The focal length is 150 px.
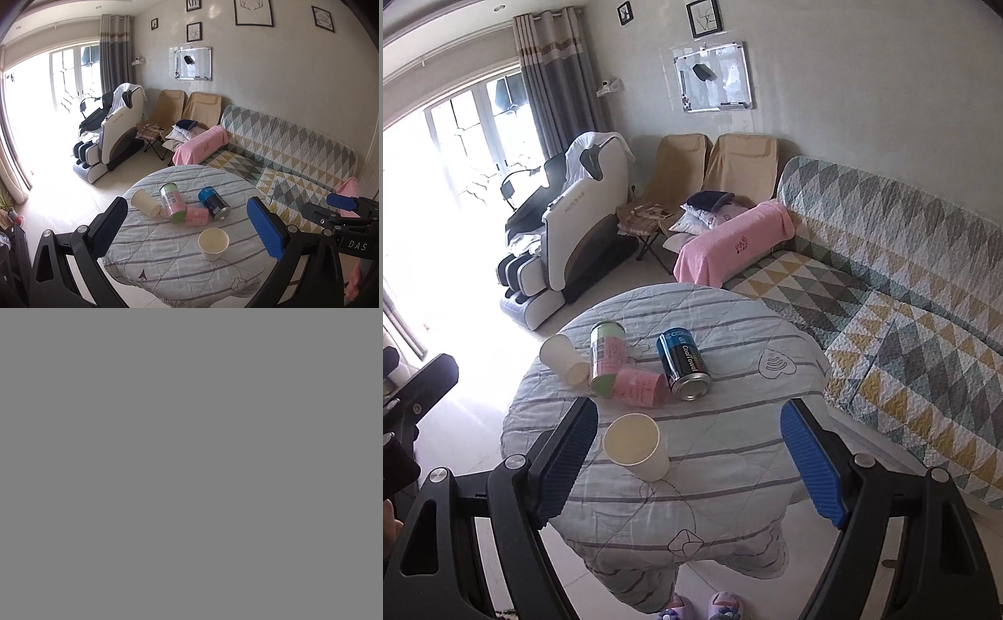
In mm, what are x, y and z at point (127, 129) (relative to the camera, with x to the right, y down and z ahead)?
(-793, -359, 1838)

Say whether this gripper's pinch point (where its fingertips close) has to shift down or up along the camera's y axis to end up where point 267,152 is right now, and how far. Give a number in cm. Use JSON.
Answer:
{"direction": "up", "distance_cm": 6.5}

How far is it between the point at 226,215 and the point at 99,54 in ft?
8.968

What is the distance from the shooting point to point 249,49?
1.100 m

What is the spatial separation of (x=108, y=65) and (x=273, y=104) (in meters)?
2.517

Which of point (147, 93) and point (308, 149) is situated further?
point (147, 93)

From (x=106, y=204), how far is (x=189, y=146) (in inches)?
41.36

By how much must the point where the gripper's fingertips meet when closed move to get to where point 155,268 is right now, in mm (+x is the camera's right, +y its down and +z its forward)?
(-79, 259, 163)

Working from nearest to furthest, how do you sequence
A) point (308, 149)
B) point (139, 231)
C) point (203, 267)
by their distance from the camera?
point (203, 267)
point (139, 231)
point (308, 149)

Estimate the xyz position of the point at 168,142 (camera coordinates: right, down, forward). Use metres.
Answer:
(-0.202, -0.154, 1.640)

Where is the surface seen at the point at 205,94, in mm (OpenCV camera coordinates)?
(237, -736, 1654)

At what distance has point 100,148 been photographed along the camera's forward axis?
151.5 cm

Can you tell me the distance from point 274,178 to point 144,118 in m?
2.426

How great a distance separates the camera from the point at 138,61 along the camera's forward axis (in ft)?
6.745

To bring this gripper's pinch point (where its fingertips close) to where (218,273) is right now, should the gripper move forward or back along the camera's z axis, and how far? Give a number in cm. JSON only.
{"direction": "forward", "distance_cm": 14.7}

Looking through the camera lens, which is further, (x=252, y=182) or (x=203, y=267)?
(x=252, y=182)

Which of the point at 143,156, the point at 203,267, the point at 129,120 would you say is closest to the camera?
the point at 203,267

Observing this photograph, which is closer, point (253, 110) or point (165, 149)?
point (253, 110)

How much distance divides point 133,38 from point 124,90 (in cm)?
129.9

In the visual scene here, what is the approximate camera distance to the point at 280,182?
1012 mm

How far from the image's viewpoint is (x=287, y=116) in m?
1.162

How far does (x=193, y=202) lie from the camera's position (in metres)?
0.499

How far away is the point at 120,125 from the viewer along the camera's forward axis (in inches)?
66.72

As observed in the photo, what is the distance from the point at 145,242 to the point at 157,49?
244.6 cm

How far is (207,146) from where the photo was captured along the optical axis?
4.148 feet

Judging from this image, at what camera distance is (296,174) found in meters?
1.063

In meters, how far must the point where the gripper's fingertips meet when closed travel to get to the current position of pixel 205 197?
0.347
